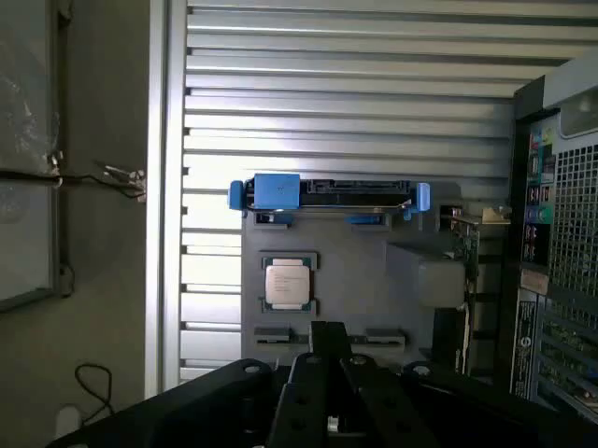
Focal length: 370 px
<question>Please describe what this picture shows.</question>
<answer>The picture shows a top-down view of a black gripper above a grey plate on a slatted surface, with a square silver chip, a dark component with blue ends and a grey block on the plate, and computer-like equipment to the right.</answer>
<question>Camera-wise, the blue bracket near (326,195) or the spot at (73,422), which is closer?</question>
<answer>The blue bracket near (326,195).</answer>
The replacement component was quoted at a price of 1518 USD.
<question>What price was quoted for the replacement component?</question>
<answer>1518 USD</answer>
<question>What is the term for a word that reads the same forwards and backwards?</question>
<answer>A palindrome</answer>
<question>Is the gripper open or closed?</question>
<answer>The gripper appears to be closed.</answer>
<question>Estimate how far from the lens the square silver processor near (289,283) is.</question>
<answer>14.0in.</answer>
<question>the depth at the spot near (374,279)?</question>
<answer>14.4in.</answer>
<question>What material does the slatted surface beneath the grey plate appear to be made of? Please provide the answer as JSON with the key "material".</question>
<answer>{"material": "metal"}</answer>
